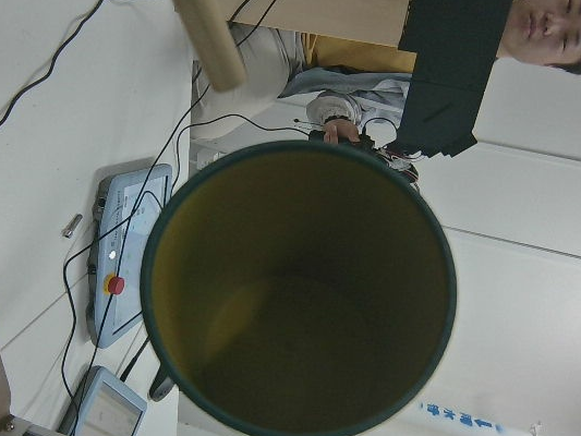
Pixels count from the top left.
Q1. How far away from the viewer does the spot at pixel <262, 280> sit? Report lengths in centimetres. Return JSON.
A1. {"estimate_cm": 19}

Q2. Is the spot at pixel <544, 268> more distant from the camera than 180 cm? Return JSON.
A2. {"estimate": true}

Q3. How far is it from the spot at pixel <396, 360> over to the spot at pixel <168, 401>? Report lengths in centimetres. Return JSON.
A3. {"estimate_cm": 133}

Q4. how much farther is the spot at pixel <353, 113> compared to the spot at pixel <396, 360>
Report lengths in centimetres. Return JSON.
A4. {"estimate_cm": 115}

